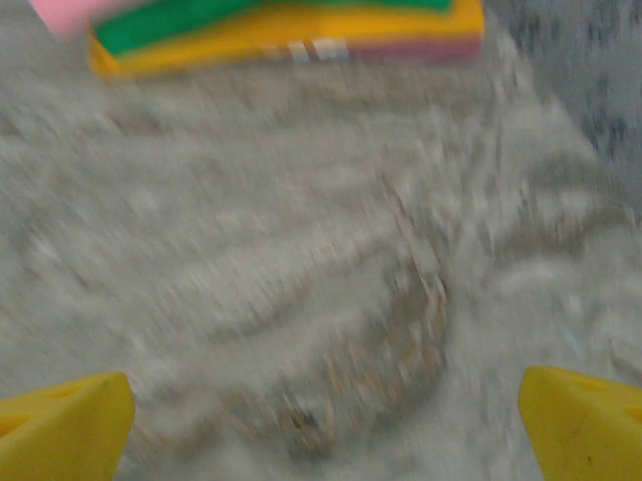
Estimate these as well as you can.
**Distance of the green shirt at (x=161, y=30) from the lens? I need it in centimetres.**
Around 21.2 centimeters.

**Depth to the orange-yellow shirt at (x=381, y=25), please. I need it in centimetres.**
About 23.5 centimeters.

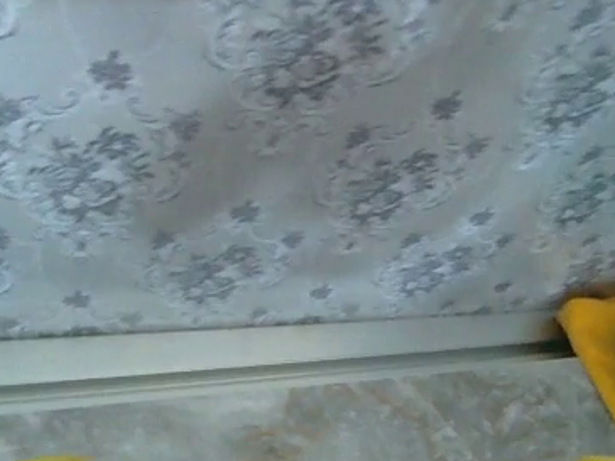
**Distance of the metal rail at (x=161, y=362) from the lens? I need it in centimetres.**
Around 30.3 centimeters.

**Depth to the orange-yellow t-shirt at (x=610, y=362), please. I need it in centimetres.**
About 37.5 centimeters.

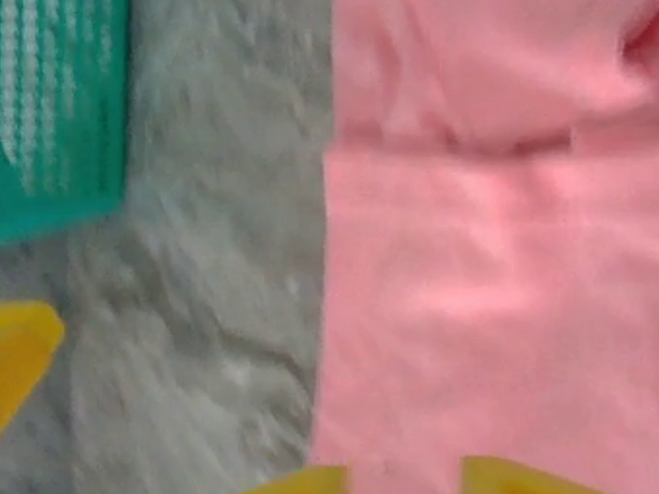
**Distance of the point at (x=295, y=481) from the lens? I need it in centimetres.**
Around 8.7 centimeters.

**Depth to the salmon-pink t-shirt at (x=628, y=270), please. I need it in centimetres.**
About 23.0 centimeters.

